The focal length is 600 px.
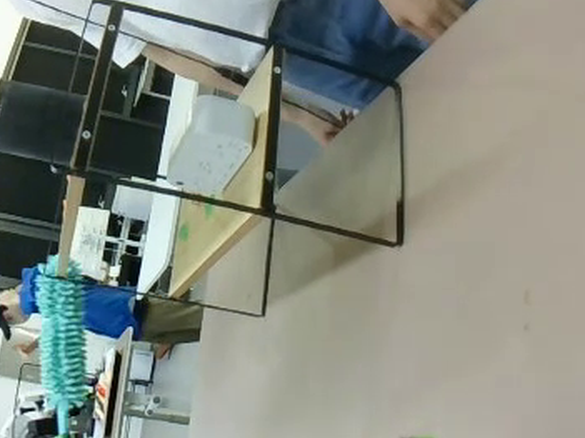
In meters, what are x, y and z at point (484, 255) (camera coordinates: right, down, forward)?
(0.164, 0.028, 0.495)

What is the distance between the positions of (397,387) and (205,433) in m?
0.657

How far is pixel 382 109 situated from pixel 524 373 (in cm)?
40.4

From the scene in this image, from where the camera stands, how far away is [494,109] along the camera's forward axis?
0.524m

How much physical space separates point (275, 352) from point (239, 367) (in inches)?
6.31

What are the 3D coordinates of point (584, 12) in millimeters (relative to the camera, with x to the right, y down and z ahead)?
(237, -170, 428)

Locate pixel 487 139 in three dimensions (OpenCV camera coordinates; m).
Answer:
(0.178, -0.075, 0.526)

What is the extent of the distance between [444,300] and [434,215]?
90 millimetres

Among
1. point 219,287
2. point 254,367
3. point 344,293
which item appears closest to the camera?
point 344,293

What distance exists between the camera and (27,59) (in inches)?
201.55

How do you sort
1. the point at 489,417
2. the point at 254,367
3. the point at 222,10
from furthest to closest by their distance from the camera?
the point at 254,367 → the point at 222,10 → the point at 489,417

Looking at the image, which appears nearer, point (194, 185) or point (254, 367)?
point (194, 185)

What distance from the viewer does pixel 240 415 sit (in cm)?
95.2

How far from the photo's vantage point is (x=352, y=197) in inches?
29.99

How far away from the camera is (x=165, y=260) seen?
2039 millimetres

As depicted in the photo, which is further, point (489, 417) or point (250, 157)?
point (250, 157)

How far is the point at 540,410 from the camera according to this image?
1.279 feet

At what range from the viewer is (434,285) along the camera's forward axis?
0.554m

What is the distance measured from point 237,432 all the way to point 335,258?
1.272 feet

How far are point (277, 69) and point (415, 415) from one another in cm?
37.7

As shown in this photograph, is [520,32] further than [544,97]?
Yes

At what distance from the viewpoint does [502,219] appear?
48.5 cm

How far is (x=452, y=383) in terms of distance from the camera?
0.492 m
